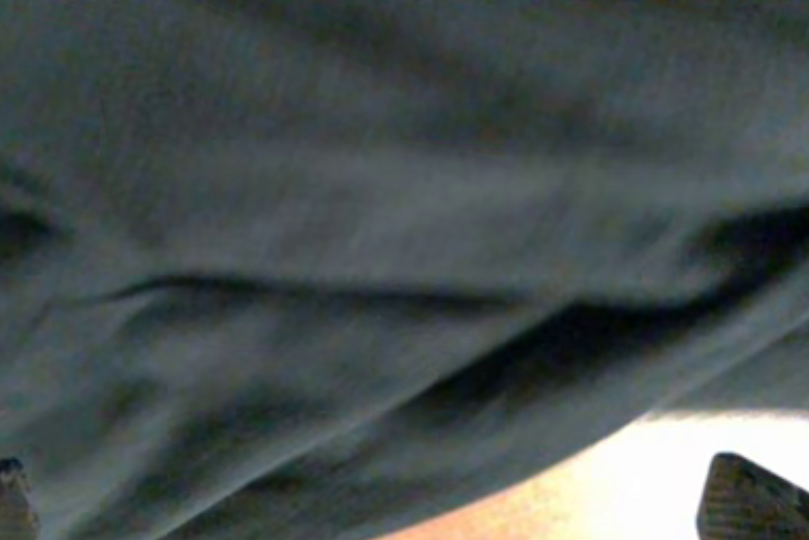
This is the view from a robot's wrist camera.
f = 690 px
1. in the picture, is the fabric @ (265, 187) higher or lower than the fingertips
higher
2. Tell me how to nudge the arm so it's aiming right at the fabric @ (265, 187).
left by 25 mm and up by 12 mm
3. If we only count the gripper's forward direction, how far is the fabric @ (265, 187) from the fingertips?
approx. 88 mm
